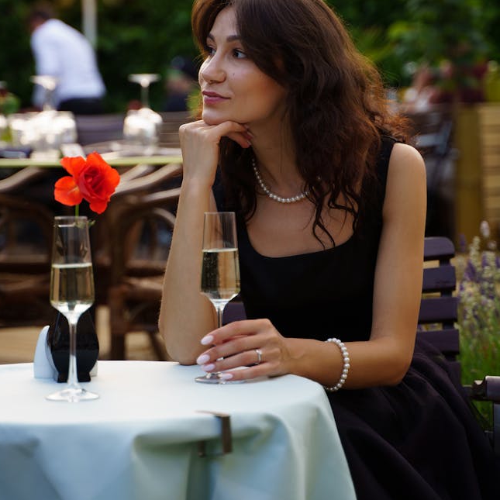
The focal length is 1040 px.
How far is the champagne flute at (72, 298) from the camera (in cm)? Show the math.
Opposite edges: (73, 216), (72, 402)
True size ≈ 28.0 cm
Apparent size = sqrt((73 - 72)^2 + (402 - 216)^2) = 186 px
Depth = focal length * true size / apparent size = 1040 * 28.0 / 186 = 156.6 cm
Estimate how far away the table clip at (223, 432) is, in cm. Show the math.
Opposite edges: (203, 410), (203, 455)
True size ≈ 6.2 cm
Apparent size = 455 - 410 = 45 px
Depth = focal length * true size / apparent size = 1040 * 6.2 / 45 = 143.3 cm
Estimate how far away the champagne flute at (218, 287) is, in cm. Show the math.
Opposite edges: (223, 212), (216, 383)
True size ≈ 27.9 cm
Apparent size = sqrt((223 - 216)^2 + (383 - 212)^2) = 171 px
Depth = focal length * true size / apparent size = 1040 * 27.9 / 171 = 169.7 cm
